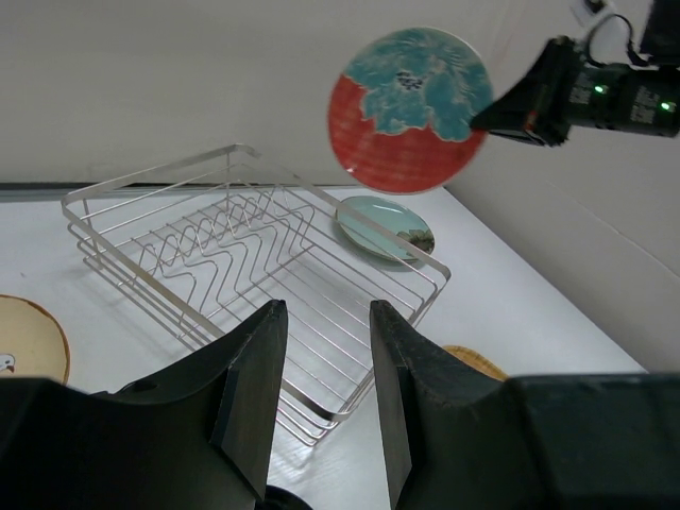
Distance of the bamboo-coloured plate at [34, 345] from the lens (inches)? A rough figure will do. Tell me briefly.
Approximately 16 inches.
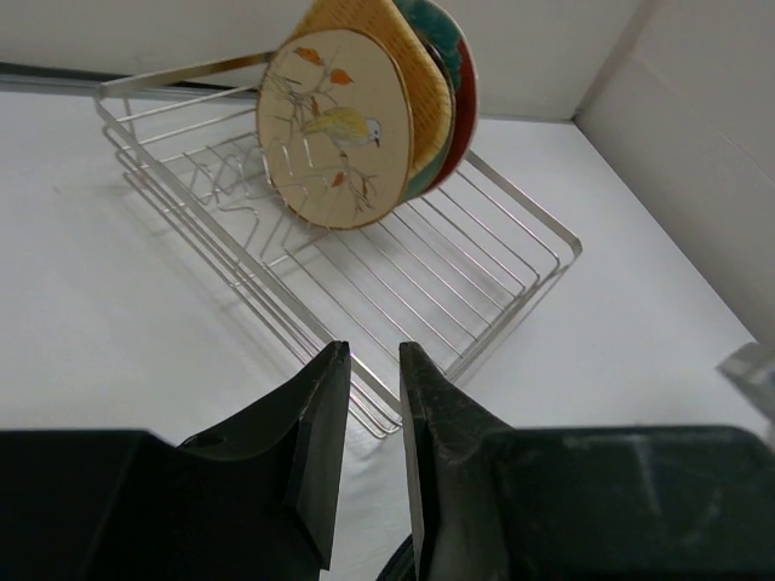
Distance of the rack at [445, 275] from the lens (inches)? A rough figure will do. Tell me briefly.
Approximately 23 inches.
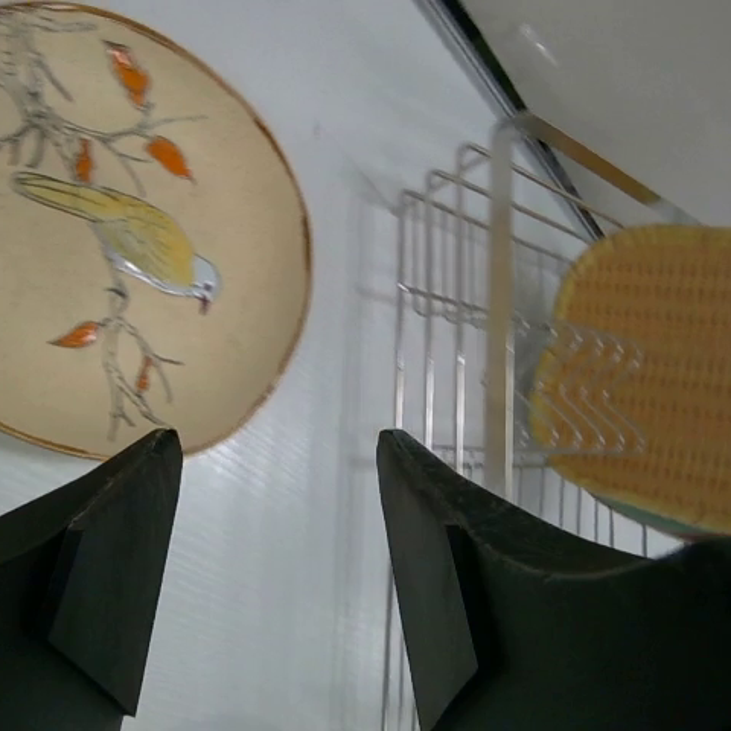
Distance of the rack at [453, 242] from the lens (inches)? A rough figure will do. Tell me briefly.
Approximately 18 inches.
